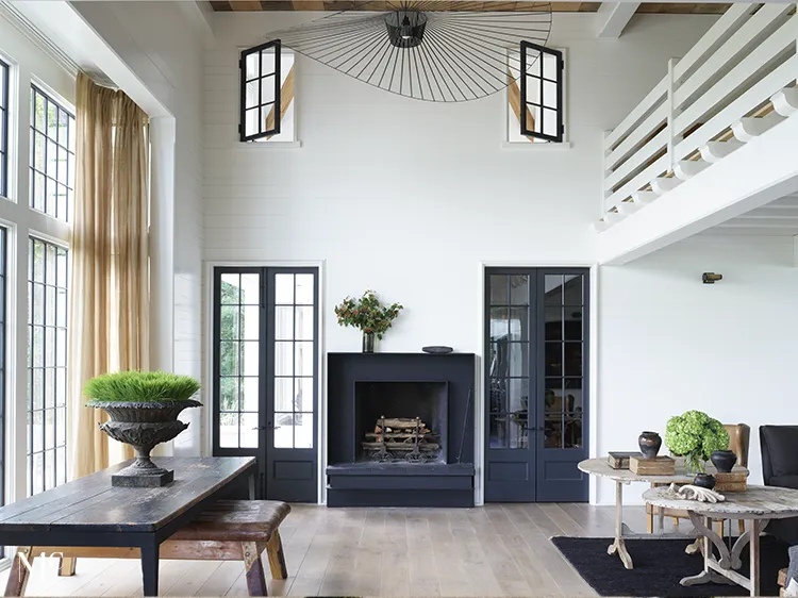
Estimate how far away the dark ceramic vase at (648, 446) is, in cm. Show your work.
Opposite edges: (649, 431), (649, 459)
Actual span ≈ 18.4 cm
Span in pixels = 459 - 431 = 28 px
Focal length ≈ 790 px
Depth = focal length · actual span / span in pixels = 790 · 18.4 / 28 = 519.1 cm
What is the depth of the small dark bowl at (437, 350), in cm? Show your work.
Opposite edges: (421, 350), (453, 350)
Actual span ≈ 30.0 cm
Span in pixels = 453 - 421 = 32 px
Depth = focal length · actual span / span in pixels = 790 · 30.0 / 32 = 740.6 cm
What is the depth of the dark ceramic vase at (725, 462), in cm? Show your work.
Opposite edges: (710, 458), (737, 458)
Actual span ≈ 16.5 cm
Span in pixels = 737 - 710 = 27 px
Depth = focal length · actual span / span in pixels = 790 · 16.5 / 27 = 482.8 cm
